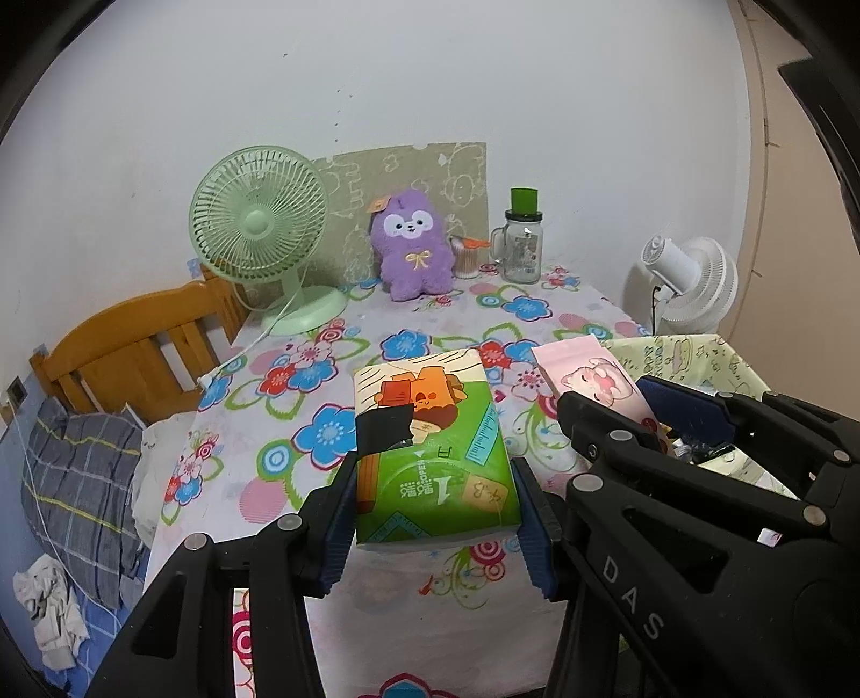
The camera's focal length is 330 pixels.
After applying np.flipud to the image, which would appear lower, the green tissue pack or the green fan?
the green fan
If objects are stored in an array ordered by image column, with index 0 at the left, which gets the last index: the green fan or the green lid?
the green lid
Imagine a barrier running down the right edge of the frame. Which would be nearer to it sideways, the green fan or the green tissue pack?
the green tissue pack
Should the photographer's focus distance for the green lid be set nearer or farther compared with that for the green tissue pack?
farther
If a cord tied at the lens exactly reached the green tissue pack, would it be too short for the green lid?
yes
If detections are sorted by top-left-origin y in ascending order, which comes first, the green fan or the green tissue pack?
the green fan
